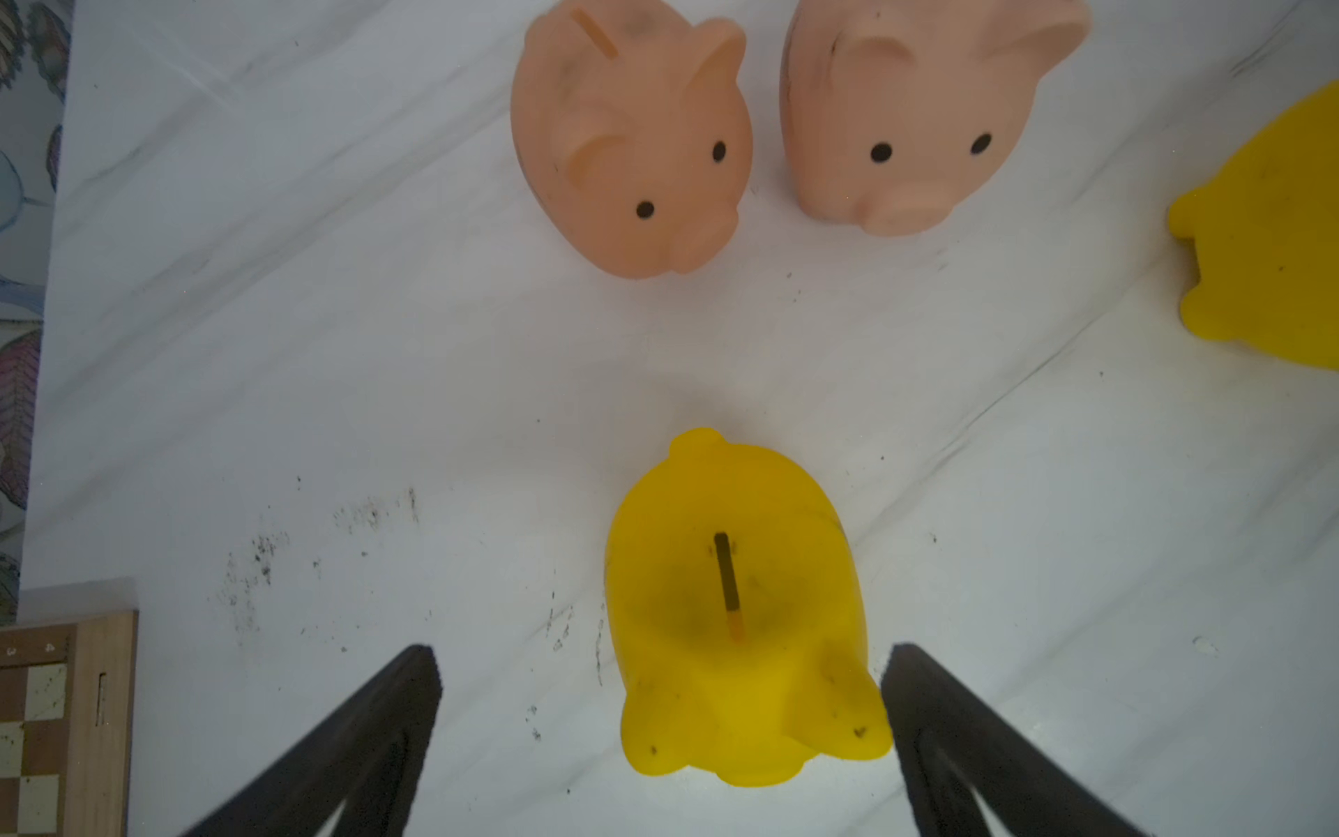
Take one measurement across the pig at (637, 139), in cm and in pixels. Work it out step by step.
Real size ≈ 9.9 cm
Edge pixels: (513, 139), (752, 139)
Apparent size = 752 - 513 = 239 px
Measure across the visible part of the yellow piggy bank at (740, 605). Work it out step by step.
Real size ≈ 8.7 cm
Edge pixels: (611, 633), (858, 581)
Apparent size = √((858 - 611)² + (633 - 581)²) = 252 px
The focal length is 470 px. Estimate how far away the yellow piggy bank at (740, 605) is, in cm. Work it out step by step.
Depth = focal length · real size / apparent size = 470 · 8.7 / 252 = 16.2 cm
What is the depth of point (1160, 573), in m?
0.22
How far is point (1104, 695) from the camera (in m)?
0.21
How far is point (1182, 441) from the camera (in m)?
0.22
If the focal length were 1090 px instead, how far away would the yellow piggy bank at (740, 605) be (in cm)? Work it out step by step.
Depth = focal length · real size / apparent size = 1090 · 8.7 / 252 = 37.6 cm
